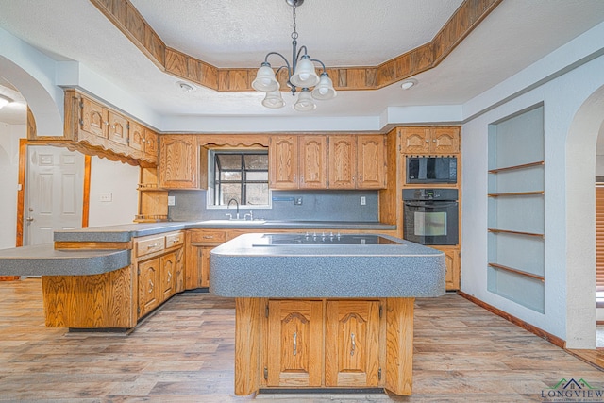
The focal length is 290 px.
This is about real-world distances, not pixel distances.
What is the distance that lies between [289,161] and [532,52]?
8.67ft

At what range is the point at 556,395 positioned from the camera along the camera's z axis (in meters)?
1.69

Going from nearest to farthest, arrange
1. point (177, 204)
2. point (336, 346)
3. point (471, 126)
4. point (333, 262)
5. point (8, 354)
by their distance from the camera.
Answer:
point (333, 262), point (336, 346), point (8, 354), point (471, 126), point (177, 204)

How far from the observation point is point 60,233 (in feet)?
7.78

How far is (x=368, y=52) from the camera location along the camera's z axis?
8.36ft

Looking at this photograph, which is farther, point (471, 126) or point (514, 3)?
point (471, 126)

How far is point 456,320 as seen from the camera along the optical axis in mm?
2783

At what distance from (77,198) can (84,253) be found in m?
2.67

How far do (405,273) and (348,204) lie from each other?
9.34 feet

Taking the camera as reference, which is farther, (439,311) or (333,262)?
(439,311)

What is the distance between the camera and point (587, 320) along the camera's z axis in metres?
2.18

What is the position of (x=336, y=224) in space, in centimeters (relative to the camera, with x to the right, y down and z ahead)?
(43, 28, 359)

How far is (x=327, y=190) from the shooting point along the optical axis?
4.09 m

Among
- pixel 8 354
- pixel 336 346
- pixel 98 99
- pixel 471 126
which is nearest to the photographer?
pixel 336 346

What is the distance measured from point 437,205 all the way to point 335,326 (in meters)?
2.51

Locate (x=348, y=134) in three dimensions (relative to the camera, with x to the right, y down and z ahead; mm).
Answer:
(627, -899, 3867)

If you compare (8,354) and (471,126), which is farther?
(471,126)

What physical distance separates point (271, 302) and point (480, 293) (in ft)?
9.07

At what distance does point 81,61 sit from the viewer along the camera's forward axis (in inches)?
94.4

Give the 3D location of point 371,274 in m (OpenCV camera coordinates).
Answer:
(0.32, 0.33, 1.31)

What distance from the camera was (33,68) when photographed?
2.20 meters

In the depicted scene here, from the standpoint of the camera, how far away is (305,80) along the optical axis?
1667mm

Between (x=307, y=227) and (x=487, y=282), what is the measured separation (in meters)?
2.05
